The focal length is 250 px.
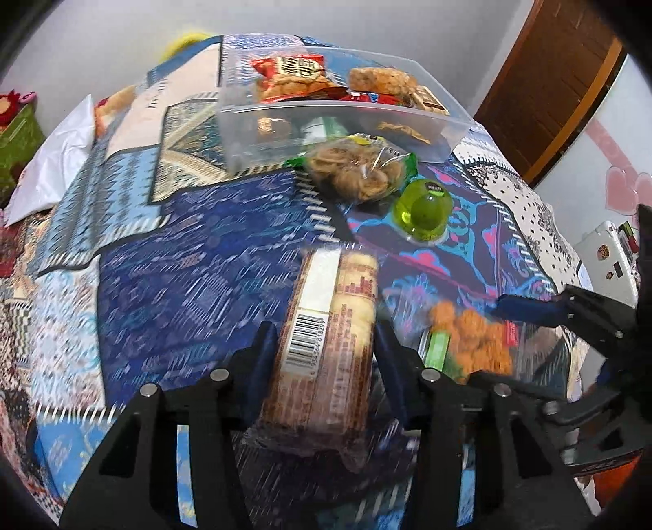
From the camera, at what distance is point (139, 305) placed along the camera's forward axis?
0.139m

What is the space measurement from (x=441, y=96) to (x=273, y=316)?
0.307m

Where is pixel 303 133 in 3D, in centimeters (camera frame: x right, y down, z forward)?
(-2.0, -11.1, 19.2)

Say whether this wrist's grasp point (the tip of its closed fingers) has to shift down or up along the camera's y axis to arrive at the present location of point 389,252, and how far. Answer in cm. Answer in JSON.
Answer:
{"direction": "up", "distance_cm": 4.3}

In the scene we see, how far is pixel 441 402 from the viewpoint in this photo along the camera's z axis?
0.061 m

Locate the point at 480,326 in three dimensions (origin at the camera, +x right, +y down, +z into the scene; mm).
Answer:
(98, 40, 134)

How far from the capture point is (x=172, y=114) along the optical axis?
9.60 inches

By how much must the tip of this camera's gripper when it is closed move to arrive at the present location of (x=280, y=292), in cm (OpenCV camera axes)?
(-2.9, -1.6, 2.3)

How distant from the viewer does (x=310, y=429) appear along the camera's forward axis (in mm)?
81

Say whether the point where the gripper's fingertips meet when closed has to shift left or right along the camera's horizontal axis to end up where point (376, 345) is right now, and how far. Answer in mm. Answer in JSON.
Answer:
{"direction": "right", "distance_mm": 22}

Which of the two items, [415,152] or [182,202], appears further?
[415,152]

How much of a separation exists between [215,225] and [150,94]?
32.9cm

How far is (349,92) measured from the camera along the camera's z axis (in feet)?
0.673

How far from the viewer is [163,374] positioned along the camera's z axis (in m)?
0.121

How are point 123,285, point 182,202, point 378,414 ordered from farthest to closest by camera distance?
point 182,202
point 123,285
point 378,414

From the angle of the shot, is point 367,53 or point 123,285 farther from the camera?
point 367,53

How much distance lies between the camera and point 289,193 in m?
0.202

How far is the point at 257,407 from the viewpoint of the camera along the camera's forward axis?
0.074 metres

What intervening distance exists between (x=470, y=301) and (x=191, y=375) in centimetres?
19.8

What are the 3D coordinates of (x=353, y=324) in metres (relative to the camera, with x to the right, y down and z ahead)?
(0.012, 0.027, 0.110)

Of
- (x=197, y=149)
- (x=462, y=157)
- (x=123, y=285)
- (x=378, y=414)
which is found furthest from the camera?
(x=462, y=157)

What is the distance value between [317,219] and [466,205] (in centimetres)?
16.2

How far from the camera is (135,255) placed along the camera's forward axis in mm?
158

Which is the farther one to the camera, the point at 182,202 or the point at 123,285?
the point at 182,202

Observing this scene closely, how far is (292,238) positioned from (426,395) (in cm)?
13.7

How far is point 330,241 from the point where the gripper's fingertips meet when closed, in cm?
7.1

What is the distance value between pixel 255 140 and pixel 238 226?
2.98 inches
